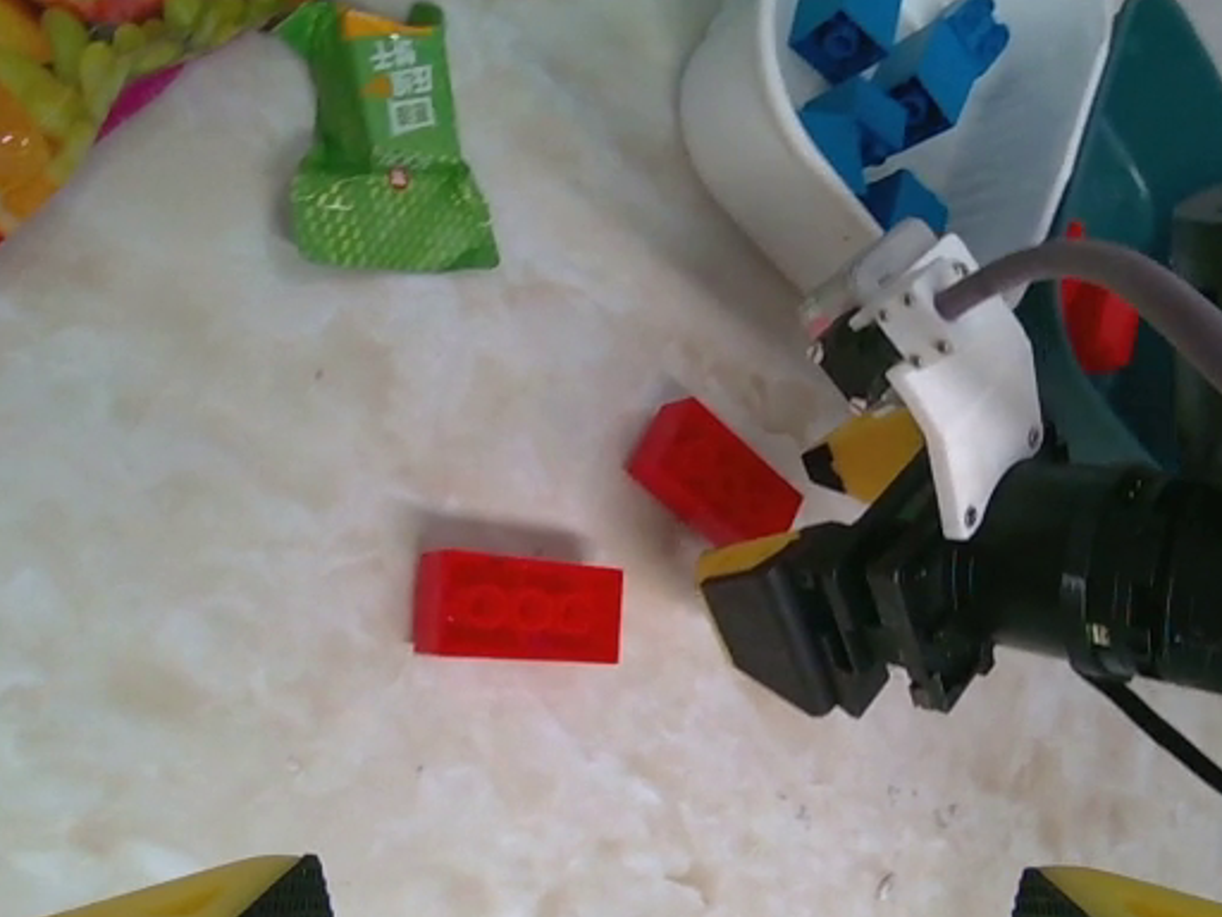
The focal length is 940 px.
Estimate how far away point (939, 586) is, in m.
0.264
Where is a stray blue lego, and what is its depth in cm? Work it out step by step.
Pixel: (841, 37)
Endpoints: (791, 33), (896, 33)
Span in the image = 896 - 791 = 105 px
Physical span ≈ 4.4 cm
Distance from the camera = focal length · physical span / span in the image = 940 · 4.4 / 105 = 39.4 cm
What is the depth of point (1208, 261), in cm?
18.9
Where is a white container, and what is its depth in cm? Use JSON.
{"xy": [1001, 163], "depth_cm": 43.7}
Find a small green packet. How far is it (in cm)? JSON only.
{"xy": [385, 197], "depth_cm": 28.0}
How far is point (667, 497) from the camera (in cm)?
33.7
